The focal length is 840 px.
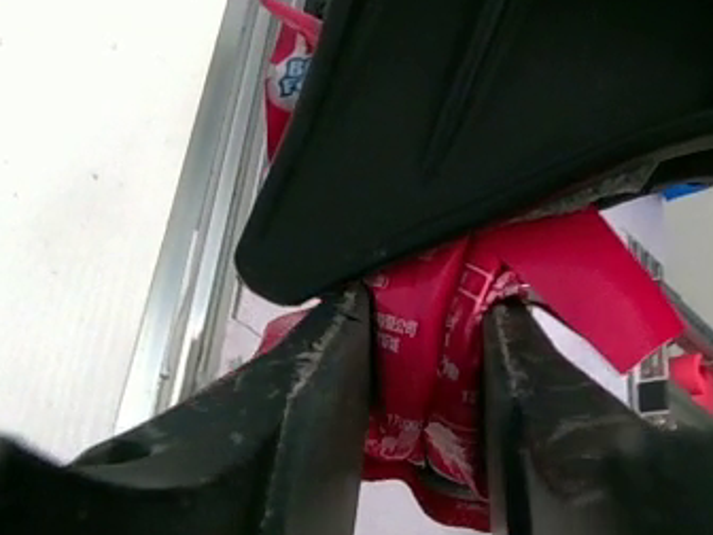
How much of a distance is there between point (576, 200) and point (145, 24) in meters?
0.336

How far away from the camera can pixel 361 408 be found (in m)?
0.107

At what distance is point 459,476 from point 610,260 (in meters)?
0.041

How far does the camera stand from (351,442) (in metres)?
0.100

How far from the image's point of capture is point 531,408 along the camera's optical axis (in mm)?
87

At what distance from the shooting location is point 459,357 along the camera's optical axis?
12.7 cm

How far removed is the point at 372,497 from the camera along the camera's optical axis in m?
0.472

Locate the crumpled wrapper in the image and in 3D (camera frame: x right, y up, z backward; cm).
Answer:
(429,351), at (1.1, -1.3, -12.7)

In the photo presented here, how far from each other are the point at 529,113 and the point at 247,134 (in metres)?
0.342

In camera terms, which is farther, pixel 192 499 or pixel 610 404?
pixel 610 404

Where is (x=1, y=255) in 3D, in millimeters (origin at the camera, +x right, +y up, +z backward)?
(-136, 5, -338)

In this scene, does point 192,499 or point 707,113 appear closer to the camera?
point 192,499

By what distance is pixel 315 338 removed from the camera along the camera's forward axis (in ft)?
0.376

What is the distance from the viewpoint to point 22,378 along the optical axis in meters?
0.335

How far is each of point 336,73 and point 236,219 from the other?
30.5 cm

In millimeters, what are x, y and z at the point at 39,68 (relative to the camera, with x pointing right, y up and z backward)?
(-134, 85, -366)

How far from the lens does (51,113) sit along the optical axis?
0.366 m

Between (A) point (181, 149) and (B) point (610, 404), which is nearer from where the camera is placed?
(B) point (610, 404)
